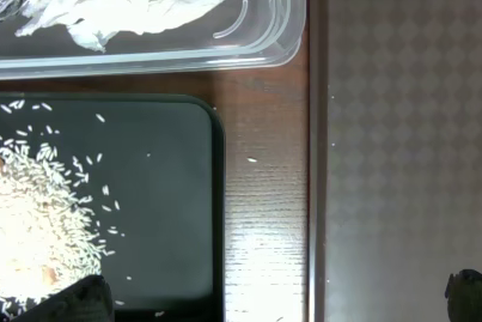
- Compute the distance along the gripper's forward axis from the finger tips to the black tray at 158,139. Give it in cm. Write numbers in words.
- seventeen centimetres
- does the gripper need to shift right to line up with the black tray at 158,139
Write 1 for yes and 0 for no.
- 0
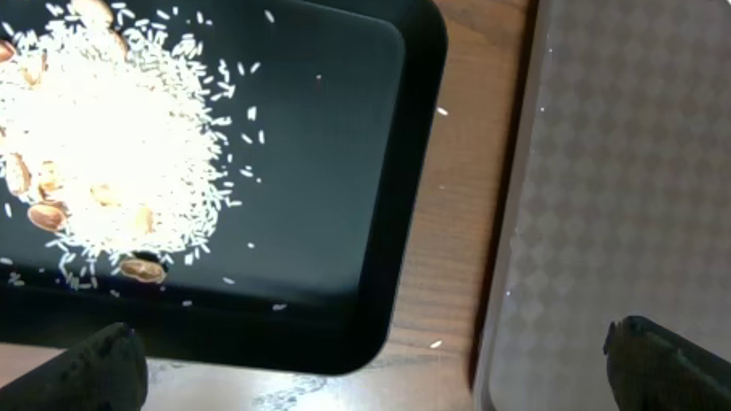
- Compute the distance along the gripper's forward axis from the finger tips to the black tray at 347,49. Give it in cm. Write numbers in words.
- twenty centimetres
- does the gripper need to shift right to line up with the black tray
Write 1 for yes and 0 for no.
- 0
